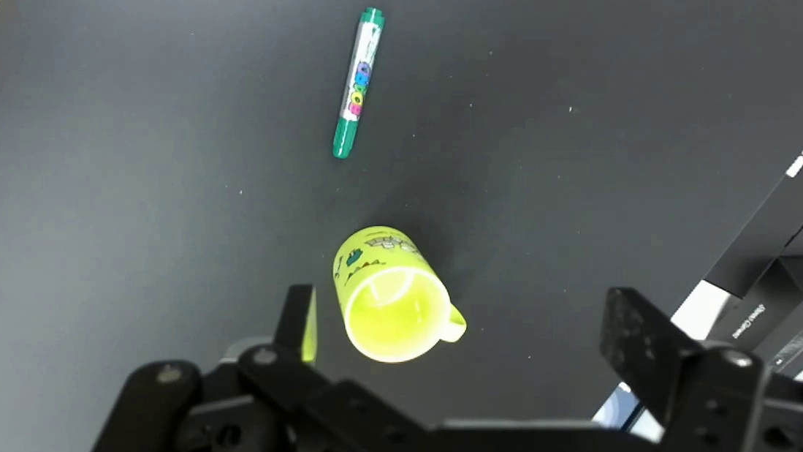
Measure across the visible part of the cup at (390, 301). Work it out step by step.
Real size ≈ 12.2 cm
Endpoints: (352, 234), (421, 355)
Size in pixels = √((421 - 352)² + (355 - 234)²) = 139 px
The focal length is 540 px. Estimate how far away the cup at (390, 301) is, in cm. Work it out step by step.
Distance from the camera = focal length · real size / size in pixels = 540 · 12.2 / 139 = 47.4 cm
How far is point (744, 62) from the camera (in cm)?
50.5
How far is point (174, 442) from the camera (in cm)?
9.3
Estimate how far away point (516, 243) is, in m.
0.53
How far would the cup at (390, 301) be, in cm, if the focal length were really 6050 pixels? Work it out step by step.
Distance from the camera = focal length · real size / size in pixels = 6050 · 12.2 / 139 = 531.0 cm
